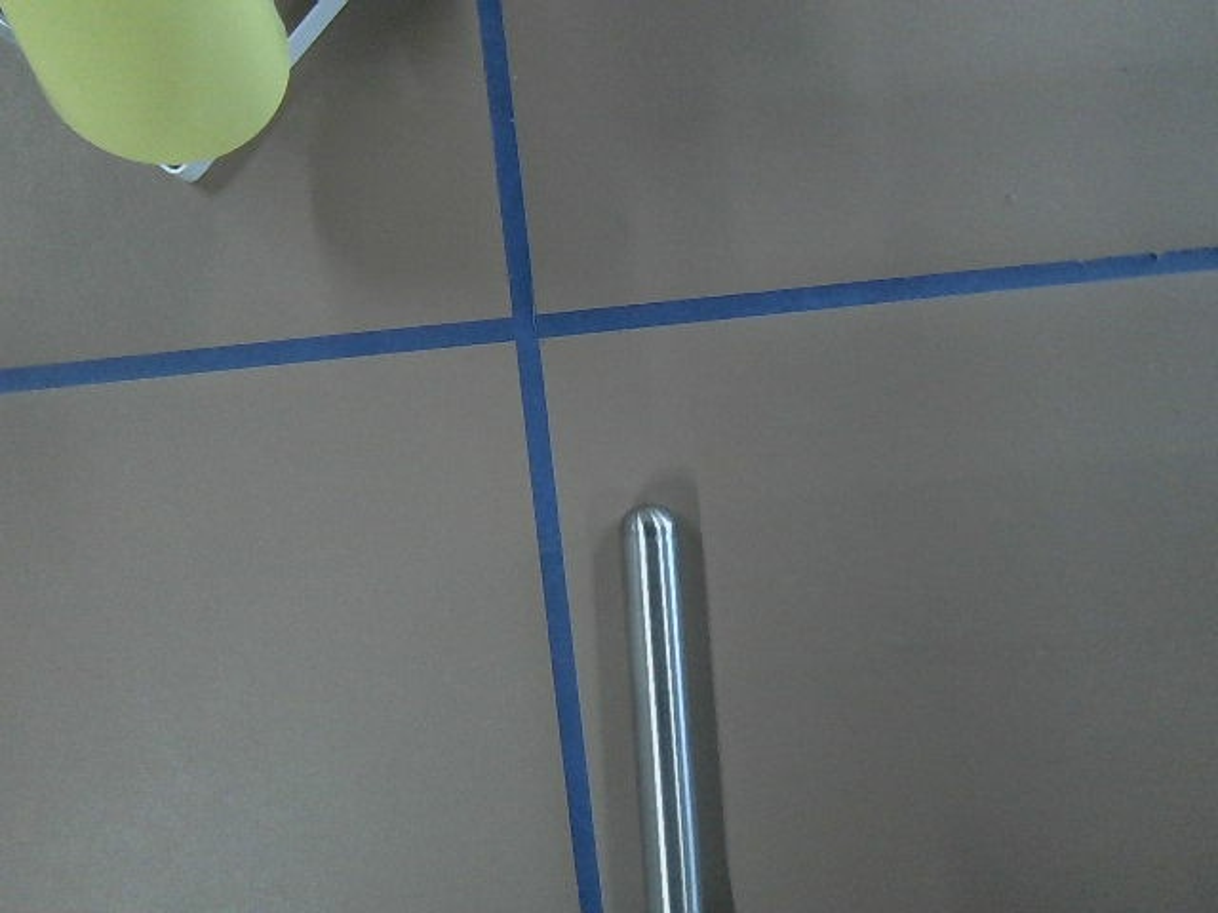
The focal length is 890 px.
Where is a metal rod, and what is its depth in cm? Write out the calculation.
Position in the image: (649, 531)
Endpoints: (636, 712), (687, 708)
Apparent span = √((687 - 636)² + (712 - 708)²) = 51 px
Actual span ≈ 2.1 cm
Distance from the camera = focal length × actual span / apparent span = 890 × 2.1 / 51 = 36.6 cm
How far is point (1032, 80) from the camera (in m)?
0.363
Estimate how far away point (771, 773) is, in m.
0.378
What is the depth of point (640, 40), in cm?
35.9
